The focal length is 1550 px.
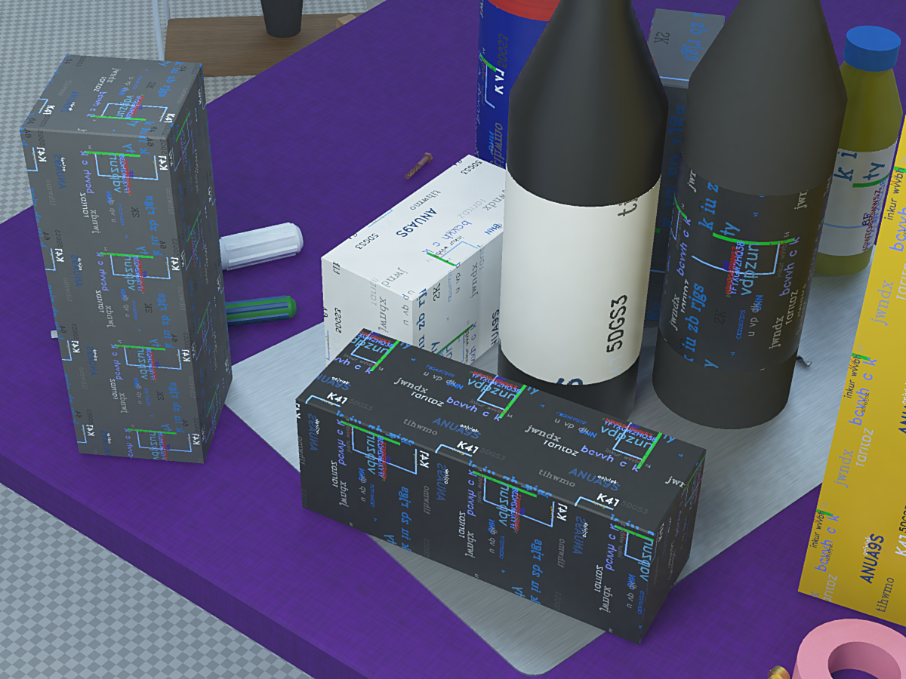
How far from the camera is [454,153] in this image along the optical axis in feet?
3.452

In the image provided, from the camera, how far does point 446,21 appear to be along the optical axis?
3.945 ft

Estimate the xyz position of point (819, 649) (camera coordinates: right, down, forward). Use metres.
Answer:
(0.164, 0.139, 0.695)

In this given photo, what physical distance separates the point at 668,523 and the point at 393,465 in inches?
5.20

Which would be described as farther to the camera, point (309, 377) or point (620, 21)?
point (309, 377)

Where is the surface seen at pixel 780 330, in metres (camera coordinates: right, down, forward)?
(0.168, -0.005, 0.799)

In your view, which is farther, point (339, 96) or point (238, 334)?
point (339, 96)

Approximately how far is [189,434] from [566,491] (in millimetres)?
214

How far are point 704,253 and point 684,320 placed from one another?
47 millimetres

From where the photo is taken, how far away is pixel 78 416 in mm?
796

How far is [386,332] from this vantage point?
0.819 m

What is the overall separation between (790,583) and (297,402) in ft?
0.833

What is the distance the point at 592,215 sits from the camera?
0.735 m

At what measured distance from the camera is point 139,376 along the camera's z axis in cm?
77.4

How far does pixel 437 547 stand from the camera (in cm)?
74.9

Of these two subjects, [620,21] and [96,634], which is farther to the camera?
[96,634]

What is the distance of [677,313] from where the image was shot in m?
0.810

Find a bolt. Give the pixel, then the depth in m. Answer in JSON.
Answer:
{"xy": [419, 165], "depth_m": 1.031}

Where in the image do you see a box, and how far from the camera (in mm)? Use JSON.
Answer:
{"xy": [132, 253], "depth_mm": 726}
